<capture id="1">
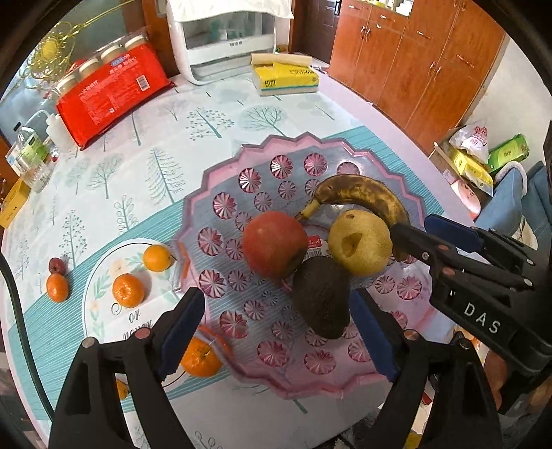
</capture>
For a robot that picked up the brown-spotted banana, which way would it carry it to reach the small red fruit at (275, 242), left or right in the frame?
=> Left
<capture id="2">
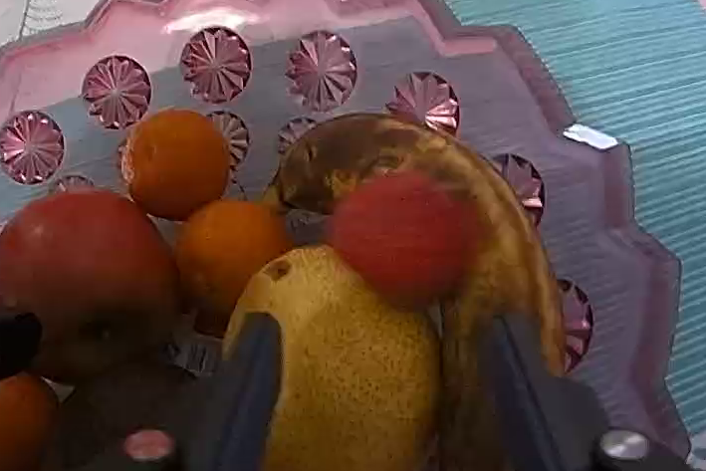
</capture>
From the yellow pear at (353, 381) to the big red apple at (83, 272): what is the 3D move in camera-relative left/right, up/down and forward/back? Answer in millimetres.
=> Left 81 millimetres, then up 18 millimetres, then forward 29 millimetres
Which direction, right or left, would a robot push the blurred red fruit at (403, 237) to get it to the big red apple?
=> Left
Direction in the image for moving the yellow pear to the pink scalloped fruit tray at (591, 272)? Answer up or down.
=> Up
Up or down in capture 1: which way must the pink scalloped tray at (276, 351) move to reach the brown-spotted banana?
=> Up
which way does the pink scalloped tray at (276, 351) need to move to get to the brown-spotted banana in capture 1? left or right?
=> Right
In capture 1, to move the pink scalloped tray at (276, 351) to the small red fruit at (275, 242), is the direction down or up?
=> Up
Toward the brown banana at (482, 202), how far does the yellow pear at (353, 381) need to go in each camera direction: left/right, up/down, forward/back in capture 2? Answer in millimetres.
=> Right 32 millimetres, then up 40 millimetres, then forward 20 millimetres
